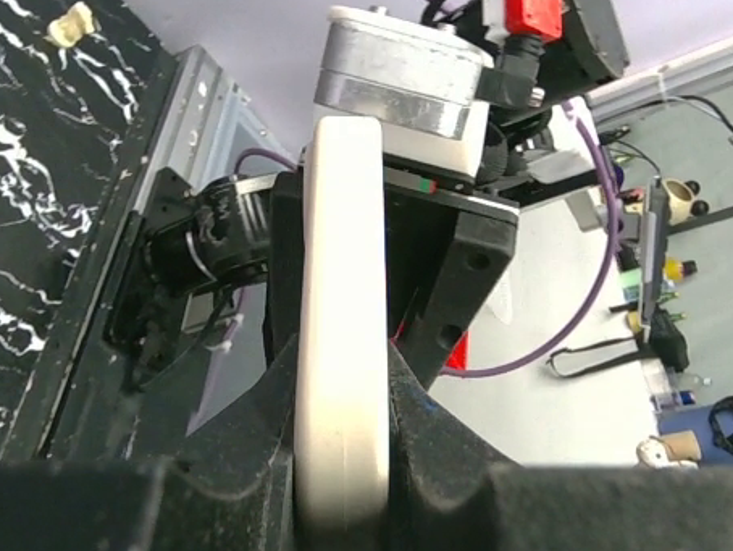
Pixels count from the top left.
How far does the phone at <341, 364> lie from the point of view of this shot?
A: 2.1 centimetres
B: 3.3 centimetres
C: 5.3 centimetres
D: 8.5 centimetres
D

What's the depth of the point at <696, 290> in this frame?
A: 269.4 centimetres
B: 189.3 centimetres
A

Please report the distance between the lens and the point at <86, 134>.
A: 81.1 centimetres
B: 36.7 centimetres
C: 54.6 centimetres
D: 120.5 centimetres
C

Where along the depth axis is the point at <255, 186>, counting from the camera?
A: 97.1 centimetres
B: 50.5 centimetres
B

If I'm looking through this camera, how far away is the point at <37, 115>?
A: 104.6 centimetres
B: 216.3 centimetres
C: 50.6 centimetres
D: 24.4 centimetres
C

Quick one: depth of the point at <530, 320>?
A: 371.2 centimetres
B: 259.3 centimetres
B

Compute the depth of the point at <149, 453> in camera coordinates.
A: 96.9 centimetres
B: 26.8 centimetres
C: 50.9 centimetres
C

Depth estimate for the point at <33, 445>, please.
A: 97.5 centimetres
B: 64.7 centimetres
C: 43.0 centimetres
C

